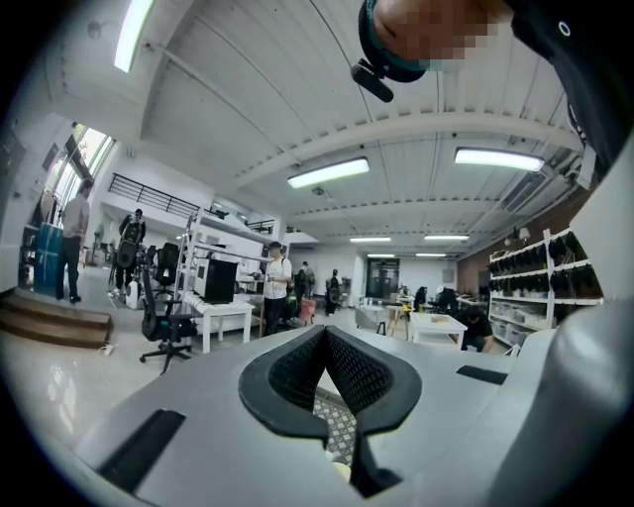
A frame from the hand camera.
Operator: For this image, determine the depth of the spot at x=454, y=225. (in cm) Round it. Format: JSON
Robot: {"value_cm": 326}
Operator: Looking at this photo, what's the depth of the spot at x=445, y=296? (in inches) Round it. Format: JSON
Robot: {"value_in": 163}
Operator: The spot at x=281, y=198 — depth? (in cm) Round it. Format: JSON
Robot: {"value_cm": 331}
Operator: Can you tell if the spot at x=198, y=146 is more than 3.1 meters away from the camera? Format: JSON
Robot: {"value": false}
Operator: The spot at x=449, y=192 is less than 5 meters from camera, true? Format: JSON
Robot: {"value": true}
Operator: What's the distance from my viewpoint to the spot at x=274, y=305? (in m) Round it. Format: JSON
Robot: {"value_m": 2.24}
